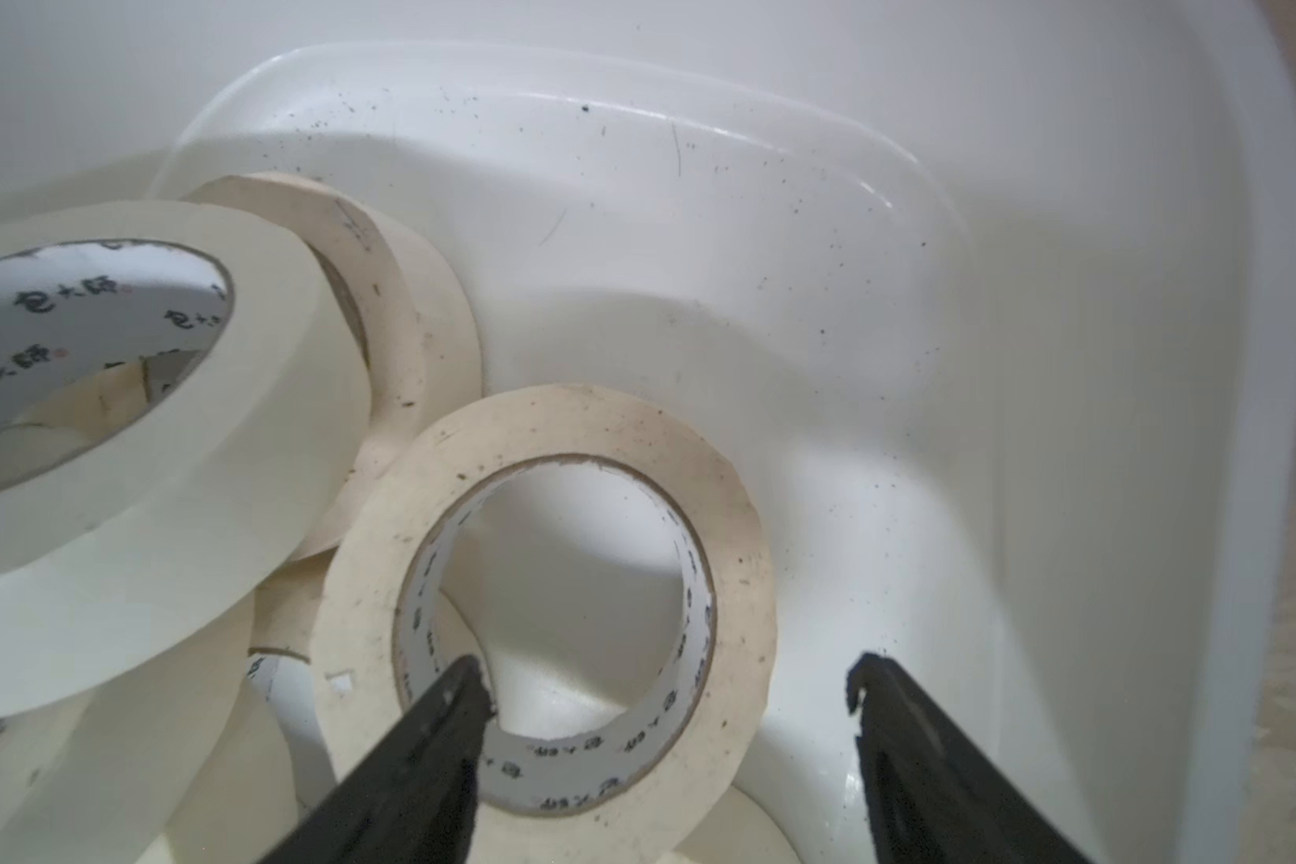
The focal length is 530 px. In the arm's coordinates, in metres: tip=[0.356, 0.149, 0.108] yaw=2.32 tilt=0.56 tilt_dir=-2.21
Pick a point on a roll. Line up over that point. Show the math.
Roll: at (600, 797)
Going straight down, the gripper lands at: (698, 603)
Gap right in the picture ~ -0.025 m
Gap up in the picture ~ -0.043 m
Picture right, in the arm's axes = (cos(yaw), sin(yaw)) = (cos(2.32), sin(2.32)) = (-0.681, 0.732)
Picture up, in the arm's axes = (-sin(yaw), cos(yaw)) = (-0.732, -0.681)
Move = gap right * picture right + gap up * picture up = -0.025 * (-0.681, 0.732) + (-0.043) * (-0.732, -0.681) = (0.049, 0.011) m
Goal = tip + move = (0.356, 0.149) + (0.049, 0.011) = (0.405, 0.160) m
Length of the move = sqrt(0.049**2 + 0.011**2) = 0.050 m
Lined up before moving (within 0.02 m)? 0.050 >= 0.02, so no
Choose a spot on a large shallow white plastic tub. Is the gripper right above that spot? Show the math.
Large shallow white plastic tub: at (879, 191)
Going straight down, the gripper lands at: (698, 603)
Gap right in the picture ~ 0.059 m
Gap up in the picture ~ 0.119 m
Picture right, in the arm's axes = (cos(yaw), sin(yaw)) = (cos(2.32), sin(2.32)) = (-0.681, 0.732)
Picture up, in the arm's axes = (-sin(yaw), cos(yaw)) = (-0.732, -0.681)
Move = gap right * picture right + gap up * picture up = 0.059 * (-0.681, 0.732) + 0.119 * (-0.732, -0.681) = (-0.127, -0.038) m
Goal = tip + move = (0.356, 0.149) + (-0.127, -0.038) = (0.229, 0.111) m
Length of the move = sqrt((-0.127)**2 + (-0.038)**2) = 0.133 m
Lined up (within 0.02 m)? 0.133 >= 0.02, so no
